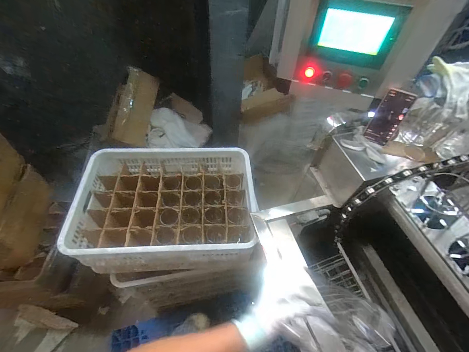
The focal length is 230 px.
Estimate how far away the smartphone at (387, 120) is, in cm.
69.3
